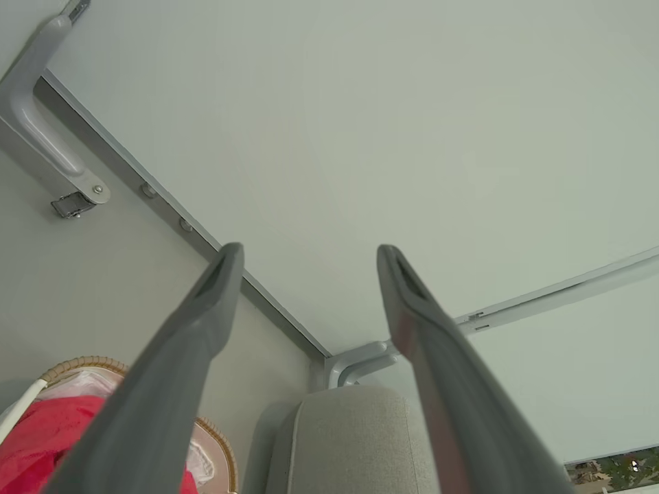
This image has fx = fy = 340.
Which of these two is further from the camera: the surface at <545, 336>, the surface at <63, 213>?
The surface at <545, 336>
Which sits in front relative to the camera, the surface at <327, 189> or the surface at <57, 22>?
The surface at <57, 22>
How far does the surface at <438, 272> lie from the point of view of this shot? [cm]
About 76.0cm
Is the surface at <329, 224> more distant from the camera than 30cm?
Yes
